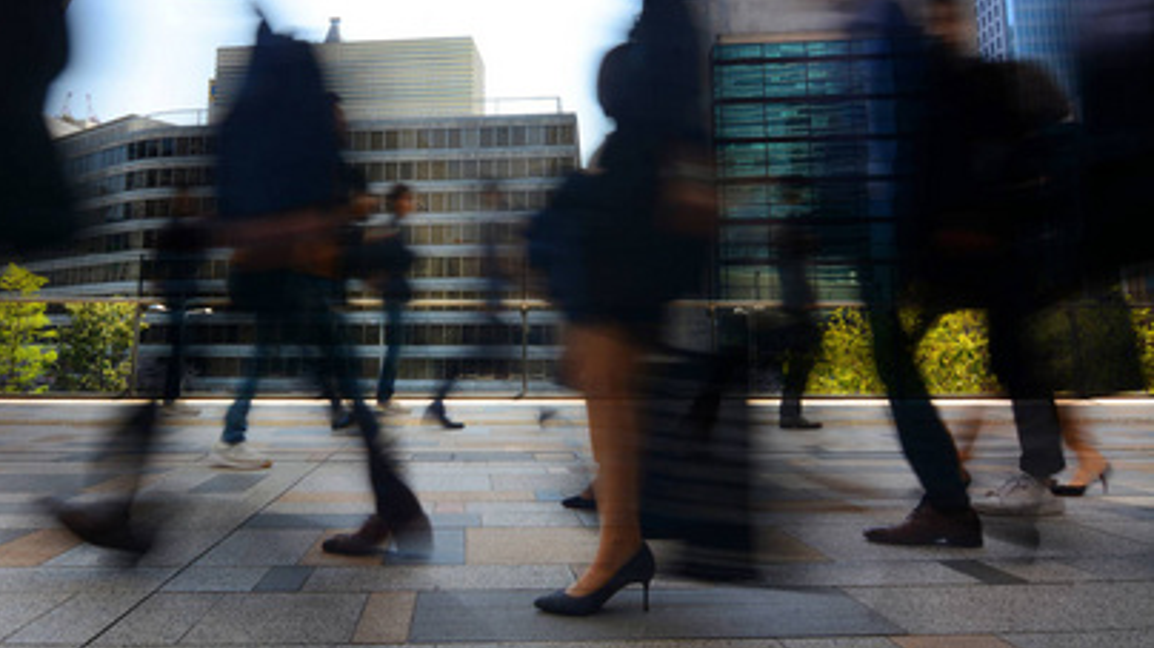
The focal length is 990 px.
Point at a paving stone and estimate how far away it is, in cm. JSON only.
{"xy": [641, 623], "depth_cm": 214.9}
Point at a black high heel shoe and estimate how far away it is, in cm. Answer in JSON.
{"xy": [604, 592], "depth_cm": 219.6}
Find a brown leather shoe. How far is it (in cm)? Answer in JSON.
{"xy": [932, 529], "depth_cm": 287.3}
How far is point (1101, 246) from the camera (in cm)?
138.1
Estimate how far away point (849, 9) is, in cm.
163.5
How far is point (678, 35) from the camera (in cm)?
184.1
